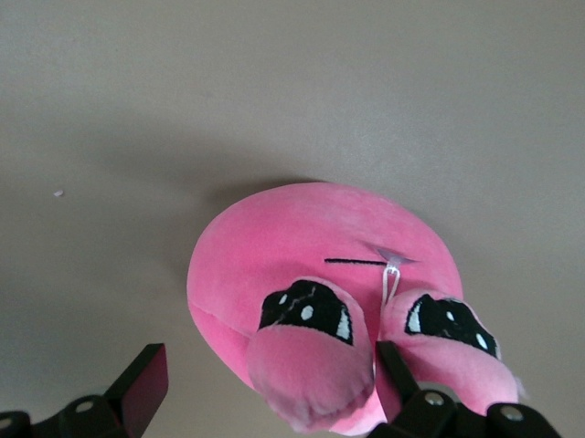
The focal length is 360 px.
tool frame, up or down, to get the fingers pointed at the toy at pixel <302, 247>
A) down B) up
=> B) up
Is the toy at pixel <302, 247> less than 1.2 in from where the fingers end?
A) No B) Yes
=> A) No
